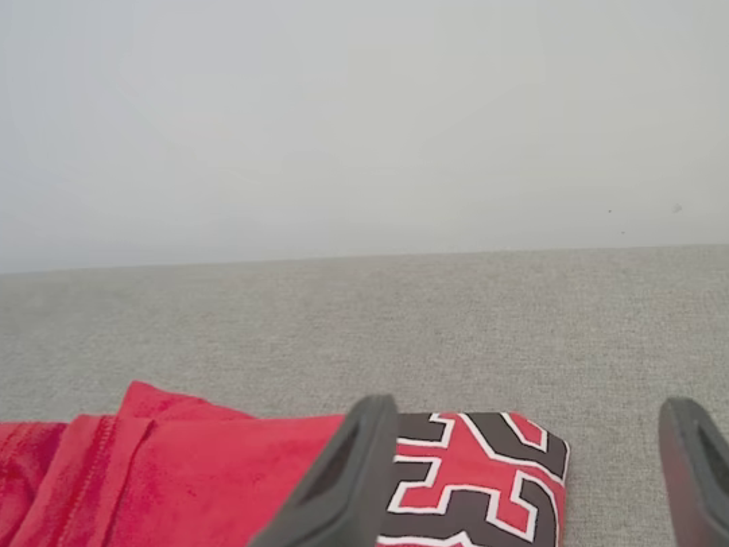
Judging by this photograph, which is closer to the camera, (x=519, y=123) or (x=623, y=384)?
(x=623, y=384)

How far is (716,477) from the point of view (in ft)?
0.257

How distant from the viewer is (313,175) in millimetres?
676

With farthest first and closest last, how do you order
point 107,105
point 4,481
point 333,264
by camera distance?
1. point 107,105
2. point 333,264
3. point 4,481

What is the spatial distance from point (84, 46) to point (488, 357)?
502 mm

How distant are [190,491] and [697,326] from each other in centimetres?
26.7

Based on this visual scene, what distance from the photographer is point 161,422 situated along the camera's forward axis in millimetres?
284

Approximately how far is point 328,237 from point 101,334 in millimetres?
284

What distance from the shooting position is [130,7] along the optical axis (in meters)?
0.631

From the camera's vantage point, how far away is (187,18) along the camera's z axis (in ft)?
2.047

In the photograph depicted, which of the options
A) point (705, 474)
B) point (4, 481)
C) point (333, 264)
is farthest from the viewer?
point (333, 264)

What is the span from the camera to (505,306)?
1.307 ft

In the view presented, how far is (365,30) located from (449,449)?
1.456 ft

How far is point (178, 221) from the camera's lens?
73.7cm

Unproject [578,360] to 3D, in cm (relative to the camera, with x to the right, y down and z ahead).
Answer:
(11.3, 4.7, 33.7)

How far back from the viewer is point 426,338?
38.4cm

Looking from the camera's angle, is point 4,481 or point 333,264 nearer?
point 4,481

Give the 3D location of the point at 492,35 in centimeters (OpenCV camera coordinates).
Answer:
(10.9, -20.4, 56.5)

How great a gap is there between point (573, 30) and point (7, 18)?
0.498 metres

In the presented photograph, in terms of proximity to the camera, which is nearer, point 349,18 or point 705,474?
point 705,474

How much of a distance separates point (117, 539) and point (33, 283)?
378 mm

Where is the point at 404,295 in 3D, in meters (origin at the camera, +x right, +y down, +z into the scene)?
(0.026, 0.015, 0.435)

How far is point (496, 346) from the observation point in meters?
0.363
